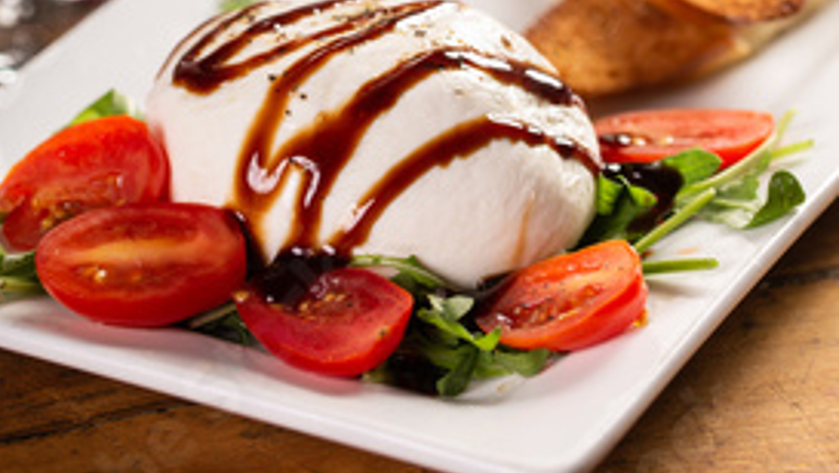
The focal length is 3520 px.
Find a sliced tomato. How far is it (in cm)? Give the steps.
Pixel: (142, 262)
Endpoints: (38, 271), (244, 253)
Span in the image = √((244 − 38)² + (271 − 253)²) = 207 px
True span ≈ 4.0 cm
Distance = focal length × true span ÷ span in the image = 3520 × 4.0 ÷ 207 = 68.0 cm
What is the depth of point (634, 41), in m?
0.775
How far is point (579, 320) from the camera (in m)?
0.669
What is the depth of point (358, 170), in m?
0.694
